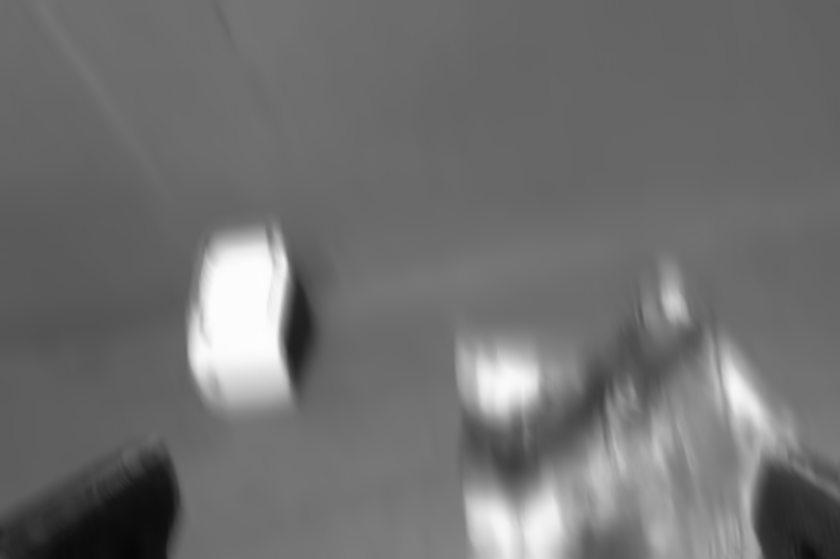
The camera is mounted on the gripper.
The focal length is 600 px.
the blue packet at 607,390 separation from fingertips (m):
0.33
